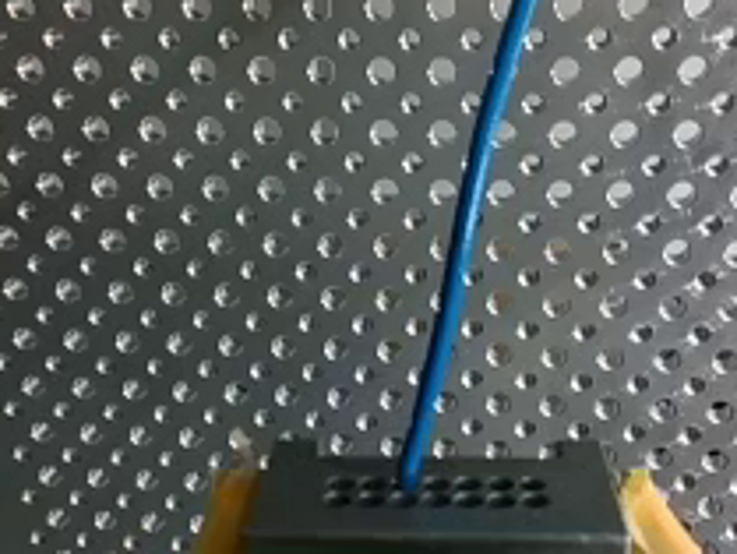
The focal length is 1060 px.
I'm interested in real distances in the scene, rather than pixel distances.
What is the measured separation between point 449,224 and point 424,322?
0.129 feet

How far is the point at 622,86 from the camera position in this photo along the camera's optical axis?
34.3cm

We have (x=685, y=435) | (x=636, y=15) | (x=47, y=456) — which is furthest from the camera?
(x=47, y=456)

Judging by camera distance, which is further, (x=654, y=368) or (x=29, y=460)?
(x=29, y=460)

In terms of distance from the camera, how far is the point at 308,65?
357mm

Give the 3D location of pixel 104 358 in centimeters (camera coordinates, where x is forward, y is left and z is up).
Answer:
(40.9, 10.1, -3.1)

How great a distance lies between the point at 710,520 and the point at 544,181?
5.77 inches

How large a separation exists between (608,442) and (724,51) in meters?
0.144

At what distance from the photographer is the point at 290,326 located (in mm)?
391

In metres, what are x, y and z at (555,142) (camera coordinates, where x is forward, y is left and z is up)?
(0.353, -0.062, 0.044)

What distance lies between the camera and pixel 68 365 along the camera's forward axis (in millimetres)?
411

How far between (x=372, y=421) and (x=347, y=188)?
0.092 metres

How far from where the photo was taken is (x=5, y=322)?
409 millimetres

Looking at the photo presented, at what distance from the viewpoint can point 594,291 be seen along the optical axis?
1.205 ft

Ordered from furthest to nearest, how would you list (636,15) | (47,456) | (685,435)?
1. (47,456)
2. (685,435)
3. (636,15)

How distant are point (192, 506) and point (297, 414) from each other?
6.3cm

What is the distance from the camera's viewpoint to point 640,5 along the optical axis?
0.334 m

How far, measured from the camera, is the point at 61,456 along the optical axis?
0.426 meters

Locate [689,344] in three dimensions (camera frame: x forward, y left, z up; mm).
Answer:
(369, -113, -23)

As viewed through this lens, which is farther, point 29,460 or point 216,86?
point 29,460

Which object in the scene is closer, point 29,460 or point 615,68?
point 615,68

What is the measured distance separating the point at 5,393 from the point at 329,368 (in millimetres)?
130

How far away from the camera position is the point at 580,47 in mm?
341
